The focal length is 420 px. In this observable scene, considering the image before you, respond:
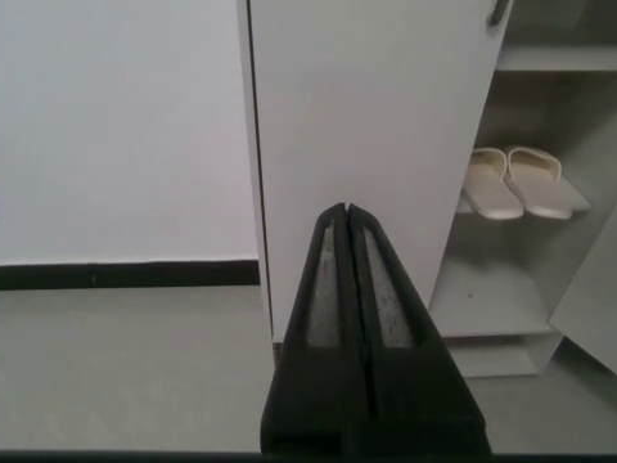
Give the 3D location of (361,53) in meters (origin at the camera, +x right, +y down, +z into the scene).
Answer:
(0.048, -0.159, 0.379)

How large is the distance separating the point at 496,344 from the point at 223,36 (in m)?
0.70

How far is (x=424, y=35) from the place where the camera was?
37.4 centimetres

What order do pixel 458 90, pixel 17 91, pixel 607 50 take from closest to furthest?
pixel 458 90, pixel 607 50, pixel 17 91

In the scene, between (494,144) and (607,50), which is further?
(494,144)

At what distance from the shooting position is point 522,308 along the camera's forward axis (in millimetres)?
703

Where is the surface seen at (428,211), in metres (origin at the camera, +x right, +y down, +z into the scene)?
(0.142, -0.024, 0.499)

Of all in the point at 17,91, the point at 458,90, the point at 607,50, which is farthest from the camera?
the point at 17,91

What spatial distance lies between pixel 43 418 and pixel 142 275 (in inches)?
11.76

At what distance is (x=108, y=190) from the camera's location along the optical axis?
761 millimetres

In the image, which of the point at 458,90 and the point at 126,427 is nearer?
the point at 458,90

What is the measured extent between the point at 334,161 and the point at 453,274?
16.46 inches

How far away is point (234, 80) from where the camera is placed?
0.65m

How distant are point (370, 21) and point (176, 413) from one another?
645 mm

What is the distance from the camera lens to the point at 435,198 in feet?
1.60

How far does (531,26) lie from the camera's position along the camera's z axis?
2.005ft

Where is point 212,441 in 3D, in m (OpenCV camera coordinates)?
(-0.150, 0.330, 0.657)

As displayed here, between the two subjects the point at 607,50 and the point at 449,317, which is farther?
the point at 449,317

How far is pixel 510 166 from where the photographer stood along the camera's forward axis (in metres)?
0.63

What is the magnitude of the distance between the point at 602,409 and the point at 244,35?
812 mm

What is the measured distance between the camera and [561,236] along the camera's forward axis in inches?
26.01

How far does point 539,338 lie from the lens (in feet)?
2.37

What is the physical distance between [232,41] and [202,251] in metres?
0.41
